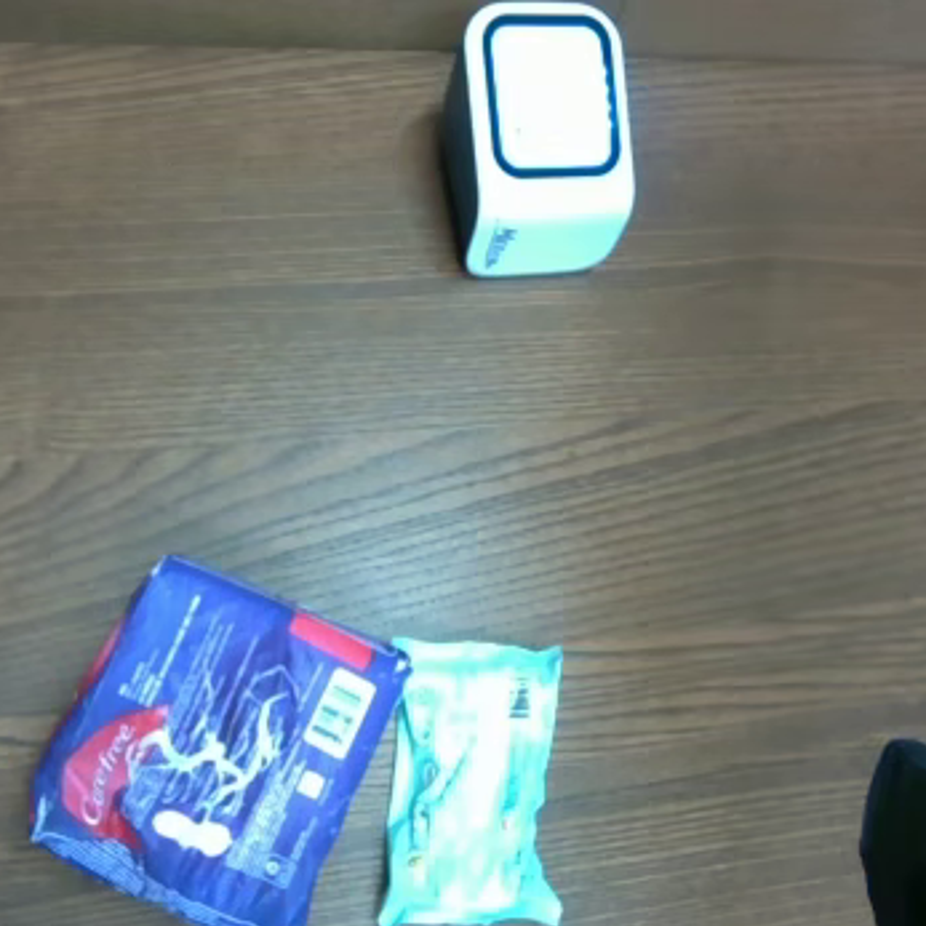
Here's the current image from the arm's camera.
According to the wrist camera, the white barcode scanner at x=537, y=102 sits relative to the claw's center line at 52 mm up.
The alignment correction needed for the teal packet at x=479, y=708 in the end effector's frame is 38 mm right and 198 mm down.
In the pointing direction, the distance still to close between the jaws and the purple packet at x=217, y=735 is 194 mm.
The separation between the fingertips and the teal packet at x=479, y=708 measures 317 mm.
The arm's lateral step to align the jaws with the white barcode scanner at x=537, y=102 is 73 mm right.
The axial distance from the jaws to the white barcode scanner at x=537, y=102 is 420 mm.
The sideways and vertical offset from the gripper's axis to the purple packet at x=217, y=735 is 71 mm left and 169 mm down.
